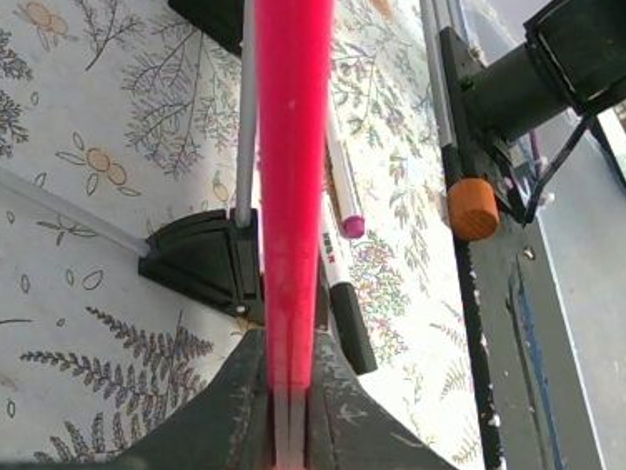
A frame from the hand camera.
The camera is separated from the pink strip at pixel x=295, y=100 by six centimetres.
The spot at pixel x=17, y=259 sits twenty centimetres from the camera.
The camera's distance to the spot at pixel x=588, y=215 comes out to seventy-four centimetres.
